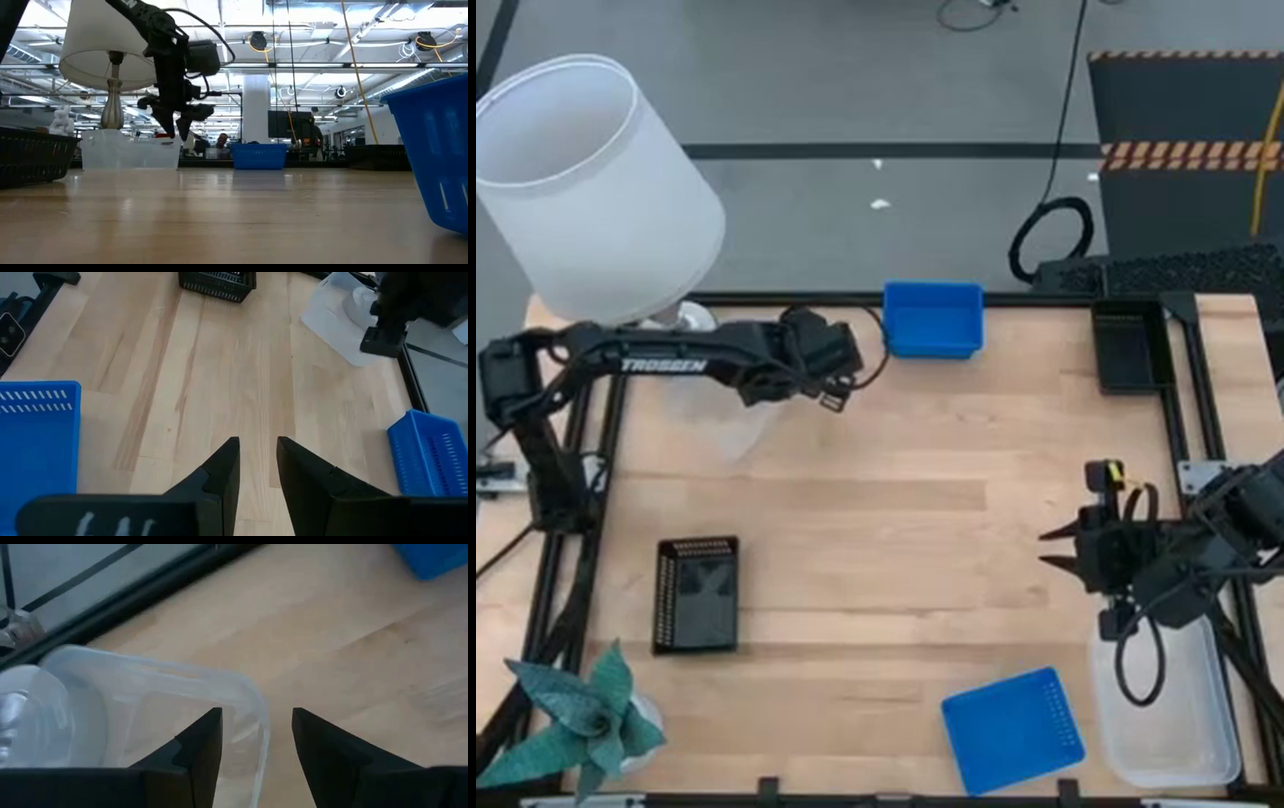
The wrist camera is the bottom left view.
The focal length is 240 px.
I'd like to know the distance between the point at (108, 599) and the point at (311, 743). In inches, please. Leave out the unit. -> 8.7
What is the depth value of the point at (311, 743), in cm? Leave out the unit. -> 8.4
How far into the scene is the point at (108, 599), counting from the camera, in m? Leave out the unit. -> 0.220
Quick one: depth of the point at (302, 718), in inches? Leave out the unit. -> 3.6
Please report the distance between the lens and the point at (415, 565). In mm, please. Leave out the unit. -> 167
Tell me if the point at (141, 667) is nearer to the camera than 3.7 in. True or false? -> false
